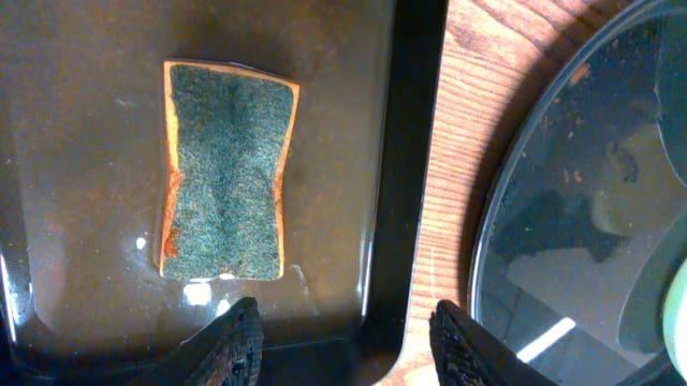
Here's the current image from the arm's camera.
**Question:** Measured side to side, is the sponge at [230, 103] larger than 7 cm? (Y/N)
**Answer:** N

**Question:** What is the true length of the sponge at [230, 103], not its size in pixels?
**Answer:** about 8.8 cm

